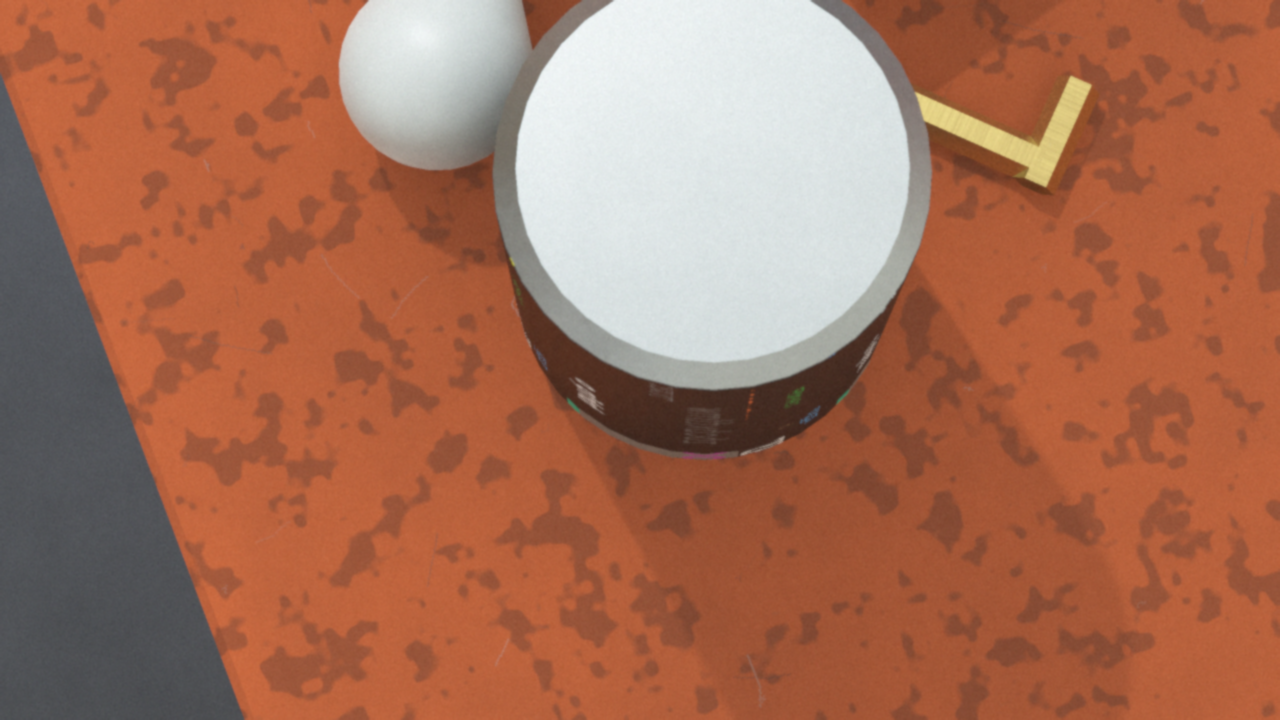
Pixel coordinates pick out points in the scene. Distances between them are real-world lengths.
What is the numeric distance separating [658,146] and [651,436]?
8.9 centimetres

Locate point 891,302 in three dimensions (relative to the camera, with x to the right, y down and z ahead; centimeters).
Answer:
(4.3, -1.0, 61.7)

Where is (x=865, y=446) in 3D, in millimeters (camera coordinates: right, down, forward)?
(44, 17, 709)

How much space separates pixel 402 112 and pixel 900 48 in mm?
104

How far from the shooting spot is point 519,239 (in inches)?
23.83

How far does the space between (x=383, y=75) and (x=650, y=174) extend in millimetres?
97

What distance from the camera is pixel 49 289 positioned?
5.179 feet

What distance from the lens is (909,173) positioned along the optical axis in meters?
0.605

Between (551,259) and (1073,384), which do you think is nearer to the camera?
(551,259)

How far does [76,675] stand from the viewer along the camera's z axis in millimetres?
1555

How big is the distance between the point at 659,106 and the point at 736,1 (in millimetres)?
22

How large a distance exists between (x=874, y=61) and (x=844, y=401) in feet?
0.388

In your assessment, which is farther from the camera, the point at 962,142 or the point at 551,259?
the point at 962,142

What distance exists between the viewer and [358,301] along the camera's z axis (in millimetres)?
714

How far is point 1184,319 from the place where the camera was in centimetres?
71.3

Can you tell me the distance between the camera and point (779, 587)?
70.6 centimetres

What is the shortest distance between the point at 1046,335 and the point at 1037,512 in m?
0.035

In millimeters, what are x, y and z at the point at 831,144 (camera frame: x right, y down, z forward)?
(32, -36, 606)

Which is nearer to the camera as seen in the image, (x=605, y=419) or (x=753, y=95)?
(x=753, y=95)

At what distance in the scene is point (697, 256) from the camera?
1.979ft

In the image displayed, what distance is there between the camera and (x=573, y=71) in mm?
608
